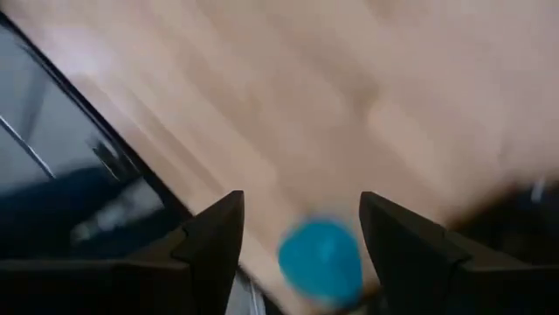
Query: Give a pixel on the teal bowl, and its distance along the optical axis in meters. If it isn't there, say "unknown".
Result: (320, 261), 0.382 m
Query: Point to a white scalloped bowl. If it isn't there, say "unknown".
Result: unknown
